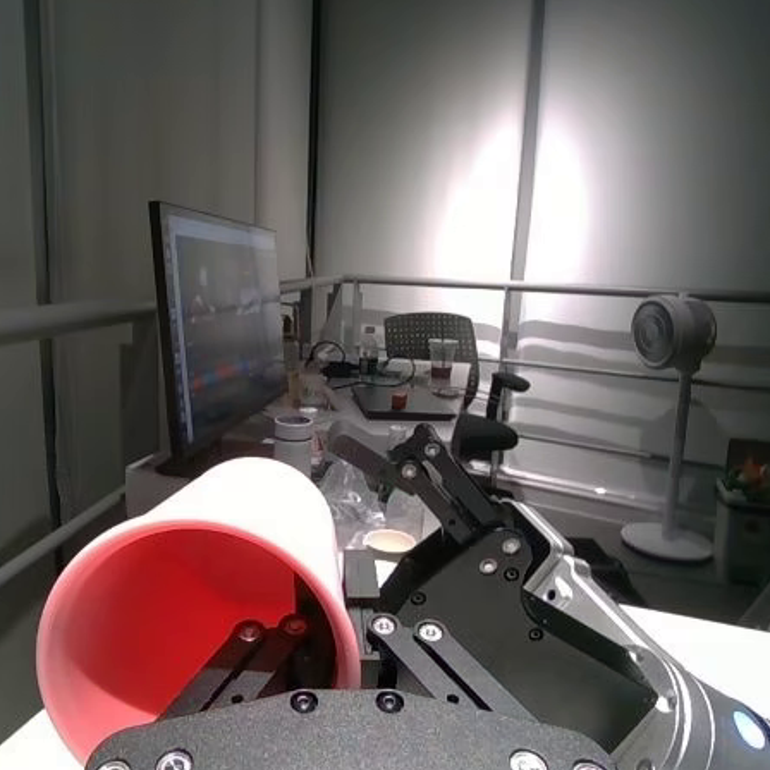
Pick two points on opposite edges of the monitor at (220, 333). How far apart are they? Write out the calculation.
Real size: about 36.4 cm
Edge pixels: (211, 214), (228, 432)
Size in the image = sqrt((228 - 211)^2 + (432 - 214)^2) = 219 px
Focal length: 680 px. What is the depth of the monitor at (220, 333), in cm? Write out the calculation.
Distance from the camera = focal length * real size / size in the image = 680 * 36.4 / 219 = 113.0 cm
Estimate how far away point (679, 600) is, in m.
2.180
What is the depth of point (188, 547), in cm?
19.5
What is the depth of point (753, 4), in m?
2.367
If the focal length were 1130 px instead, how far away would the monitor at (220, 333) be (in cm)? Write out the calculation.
Distance from the camera = focal length * real size / size in the image = 1130 * 36.4 / 219 = 187.8 cm
